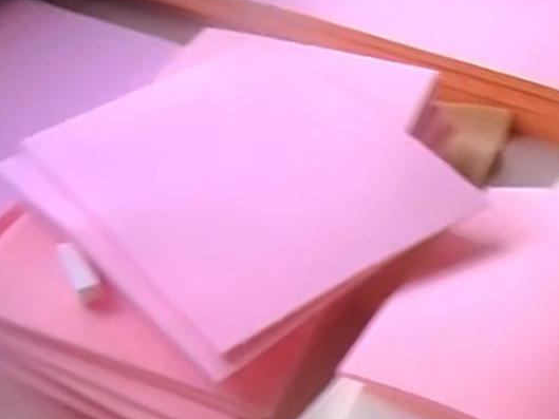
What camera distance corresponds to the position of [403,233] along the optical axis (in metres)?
1.951

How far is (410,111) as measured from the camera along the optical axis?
230.3 centimetres

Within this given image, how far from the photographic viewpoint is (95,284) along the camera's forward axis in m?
1.718

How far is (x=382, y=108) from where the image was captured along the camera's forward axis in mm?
2299

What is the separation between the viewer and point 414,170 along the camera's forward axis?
2.121 metres

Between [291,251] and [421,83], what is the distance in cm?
75.1

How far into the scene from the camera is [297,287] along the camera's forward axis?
6.078 ft

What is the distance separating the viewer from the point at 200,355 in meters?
1.737

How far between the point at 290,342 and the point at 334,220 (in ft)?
1.531

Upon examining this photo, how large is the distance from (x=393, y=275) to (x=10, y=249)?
943 mm

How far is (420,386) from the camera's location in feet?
5.166

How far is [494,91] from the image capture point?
2.683 m

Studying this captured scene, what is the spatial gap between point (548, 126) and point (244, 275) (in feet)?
4.163

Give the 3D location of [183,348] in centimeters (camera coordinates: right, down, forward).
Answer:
(-23.1, 33.5, 175.2)

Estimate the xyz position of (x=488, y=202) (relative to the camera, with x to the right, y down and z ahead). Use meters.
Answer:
(0.546, -0.012, 2.025)

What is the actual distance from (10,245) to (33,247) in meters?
0.075

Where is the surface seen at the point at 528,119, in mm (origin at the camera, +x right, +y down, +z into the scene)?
(807, -282, 2546)
